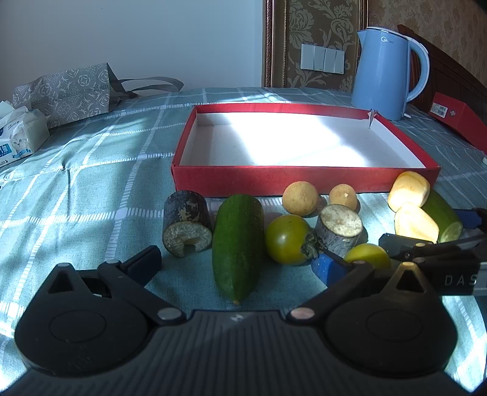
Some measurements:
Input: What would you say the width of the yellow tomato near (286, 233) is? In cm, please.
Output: 2.5 cm
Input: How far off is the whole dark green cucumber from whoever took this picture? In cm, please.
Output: 12.6 cm
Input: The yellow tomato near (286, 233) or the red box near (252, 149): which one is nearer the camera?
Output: the yellow tomato
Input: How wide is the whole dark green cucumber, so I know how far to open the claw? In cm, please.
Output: 3.1 cm
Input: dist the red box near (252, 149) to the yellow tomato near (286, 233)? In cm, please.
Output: 16.0 cm
